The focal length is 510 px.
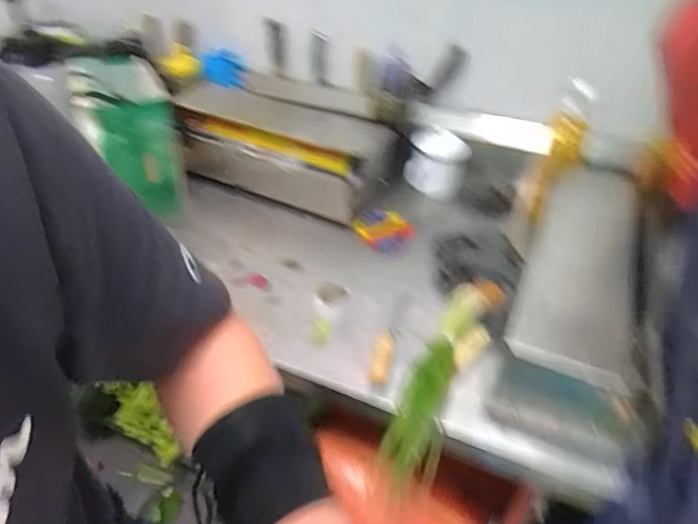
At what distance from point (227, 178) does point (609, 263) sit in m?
0.772

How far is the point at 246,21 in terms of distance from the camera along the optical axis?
1212 mm

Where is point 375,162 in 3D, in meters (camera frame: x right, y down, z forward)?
(0.057, -0.210, 1.069)

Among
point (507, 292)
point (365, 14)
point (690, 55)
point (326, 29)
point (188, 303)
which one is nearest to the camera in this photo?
point (188, 303)

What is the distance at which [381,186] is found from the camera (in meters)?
1.081

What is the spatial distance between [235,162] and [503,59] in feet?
1.933

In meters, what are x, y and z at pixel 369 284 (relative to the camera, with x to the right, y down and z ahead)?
(0.035, 0.039, 0.873)

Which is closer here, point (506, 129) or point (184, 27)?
point (506, 129)

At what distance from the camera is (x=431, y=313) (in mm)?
834

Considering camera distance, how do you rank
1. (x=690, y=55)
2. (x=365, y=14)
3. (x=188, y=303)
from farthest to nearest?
1. (x=365, y=14)
2. (x=690, y=55)
3. (x=188, y=303)

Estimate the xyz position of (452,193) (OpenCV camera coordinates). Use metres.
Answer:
(0.219, -0.143, 1.070)

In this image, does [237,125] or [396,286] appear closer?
[396,286]

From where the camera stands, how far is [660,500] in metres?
0.600

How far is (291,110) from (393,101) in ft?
0.796

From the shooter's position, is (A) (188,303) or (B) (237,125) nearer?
(A) (188,303)

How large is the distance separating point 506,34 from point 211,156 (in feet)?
2.091

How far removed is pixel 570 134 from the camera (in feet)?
3.201

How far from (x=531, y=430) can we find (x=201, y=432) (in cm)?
48.3

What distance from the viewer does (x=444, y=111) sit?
1.098 m

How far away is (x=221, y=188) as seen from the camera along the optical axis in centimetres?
110.3

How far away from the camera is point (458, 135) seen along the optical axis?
3.646 feet

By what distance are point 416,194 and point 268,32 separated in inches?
20.34

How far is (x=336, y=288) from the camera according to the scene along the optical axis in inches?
32.33
